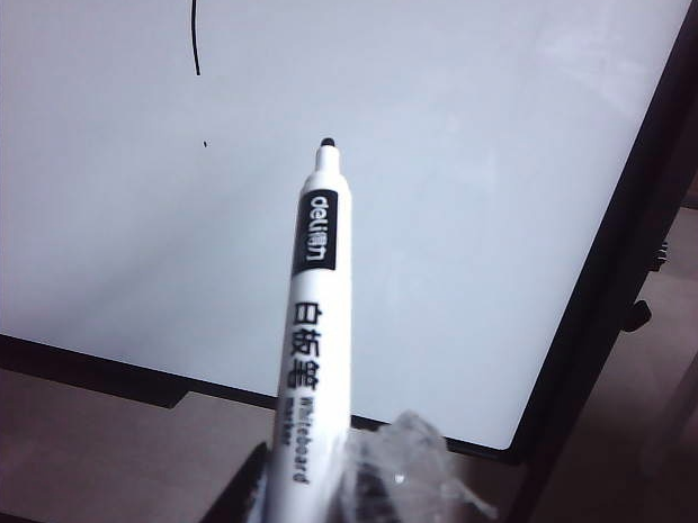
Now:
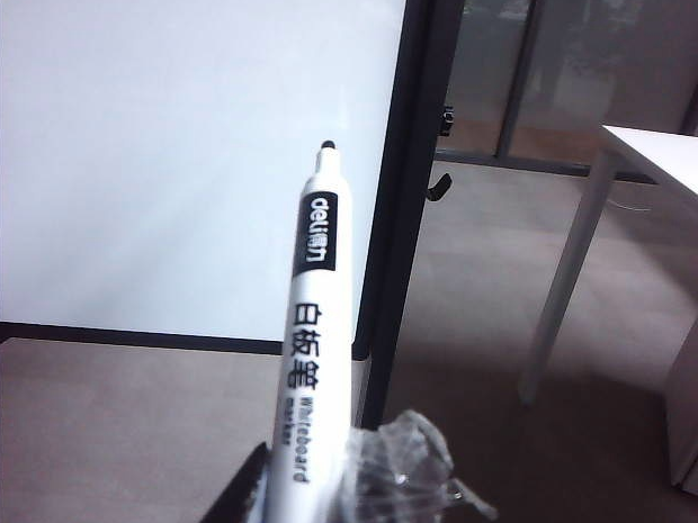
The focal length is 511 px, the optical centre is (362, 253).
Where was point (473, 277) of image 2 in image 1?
hidden
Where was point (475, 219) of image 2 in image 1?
hidden
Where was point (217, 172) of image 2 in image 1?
[402, 279]
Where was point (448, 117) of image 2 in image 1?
[661, 254]
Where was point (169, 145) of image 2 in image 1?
[361, 252]
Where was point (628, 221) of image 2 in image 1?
out of view
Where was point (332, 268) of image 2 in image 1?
moved
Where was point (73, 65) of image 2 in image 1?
[288, 178]
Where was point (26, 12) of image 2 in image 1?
[254, 130]
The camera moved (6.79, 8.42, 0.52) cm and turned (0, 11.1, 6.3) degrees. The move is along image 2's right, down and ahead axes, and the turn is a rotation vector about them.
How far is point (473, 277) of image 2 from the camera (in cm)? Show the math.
Match in image 1: hidden, so can't triangulate
Estimated depth ≈ 203.7 cm
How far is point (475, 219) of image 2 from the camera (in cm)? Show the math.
Match in image 1: hidden, so can't triangulate
Estimated depth ≈ 254.0 cm
